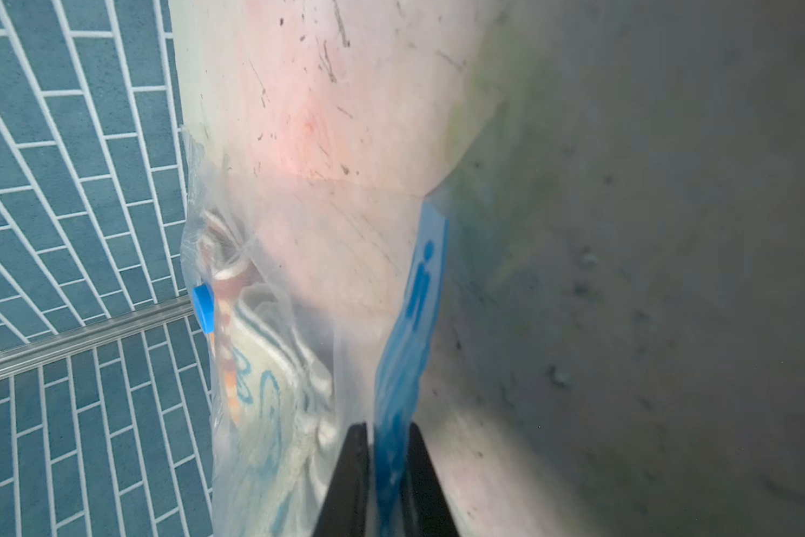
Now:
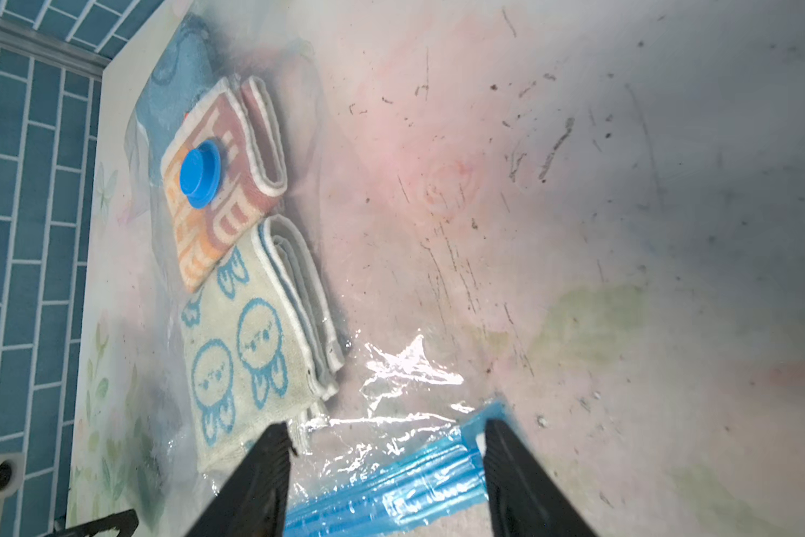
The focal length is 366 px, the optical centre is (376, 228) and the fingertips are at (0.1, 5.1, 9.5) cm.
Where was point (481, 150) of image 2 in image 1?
[307, 88]
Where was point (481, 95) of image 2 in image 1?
[281, 41]
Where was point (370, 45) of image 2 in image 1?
[236, 105]
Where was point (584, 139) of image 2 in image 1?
out of view
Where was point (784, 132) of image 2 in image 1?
out of view
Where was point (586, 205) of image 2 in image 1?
[386, 7]
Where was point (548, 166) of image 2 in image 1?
[342, 24]
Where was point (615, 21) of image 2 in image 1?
out of view
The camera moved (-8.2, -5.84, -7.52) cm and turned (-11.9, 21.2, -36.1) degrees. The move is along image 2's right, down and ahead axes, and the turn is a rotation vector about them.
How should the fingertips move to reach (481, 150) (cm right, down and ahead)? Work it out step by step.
In image 1: (307, 88)
Lens distortion: small
Without the rotation = (307, 88) rotated by (11.9, -21.2, 36.1) degrees = (294, -90)
Shift in y = -90 - 150 = -240 px
Pixels from centre = -90 - 228 = -318 px
Depth = (focal length · move down - pixels from centre · move ahead) / shift = (366 · (-5.84) - (-318) · (-7.52)) / (-240) = (-2137.44 - 2391.36) / (-240) = -4528.8 / (-240) = 18.9 cm
Right of the camera ≈ 5.4 cm
Down from the camera ≈ -3.8 cm
From the fingertips = (right, down, depth) - fingertips = (5.4, -3.8, 18.9) - (0.1, 5.1, 9.5) = (5.3, -8.9, 9.4) cm
Between the fingers? no
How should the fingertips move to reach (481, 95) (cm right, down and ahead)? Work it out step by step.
In image 1: (281, 41)
Lens distortion: small
Without the rotation = (281, 41) rotated by (11.9, -21.2, 36.1) degrees = (302, -171)
Shift in y = -171 - 95 = -266 px
Pixels from centre = -171 - 228 = -399 px
Depth = (focal length · move down - pixels from centre · move ahead) / shift = (366 · (-5.84) - (-399) · (-7.52)) / (-266) = (-2137.44 - 3000.48) / (-266) = -5137.92 / (-266) = 19.3 cm
Right of the camera ≈ 5.5 cm
Down from the camera ≈ -6.6 cm
From the fingertips = (right, down, depth) - fingertips = (5.5, -6.6, 19.3) - (0.1, 5.1, 9.5) = (5.4, -11.7, 9.8) cm
Between the fingers? no
